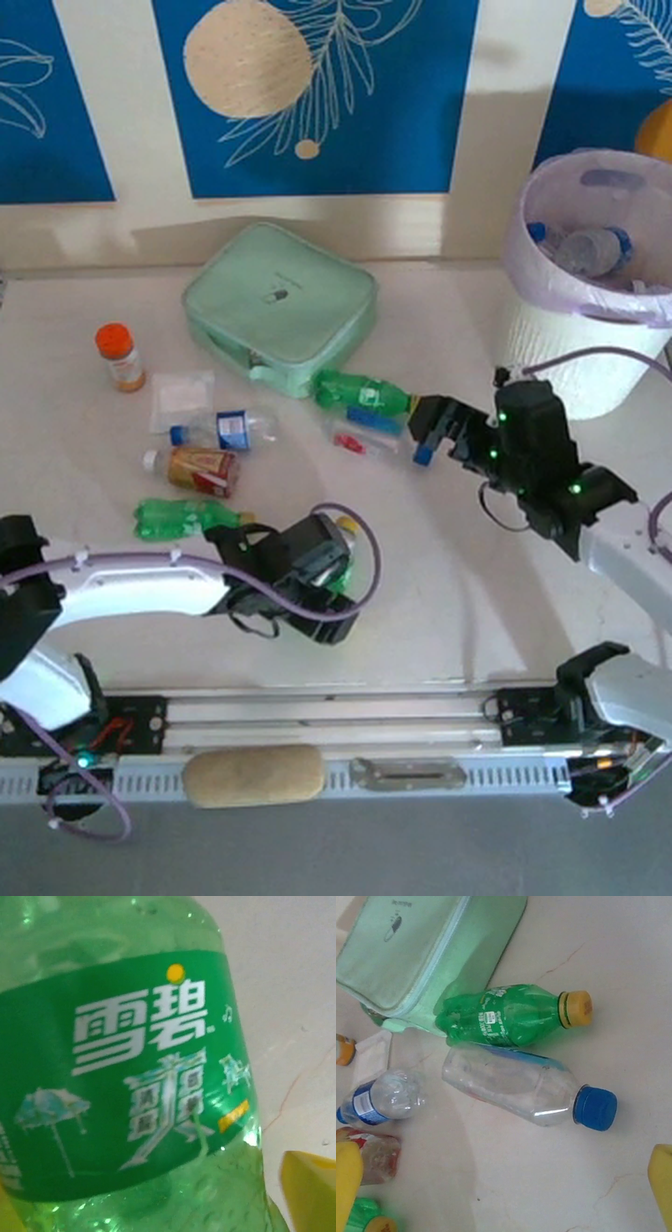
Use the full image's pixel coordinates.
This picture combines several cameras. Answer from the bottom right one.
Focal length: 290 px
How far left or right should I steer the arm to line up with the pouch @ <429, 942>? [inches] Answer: Left 3.1 inches
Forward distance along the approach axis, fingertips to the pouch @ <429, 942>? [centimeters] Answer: ~25.4 centimeters
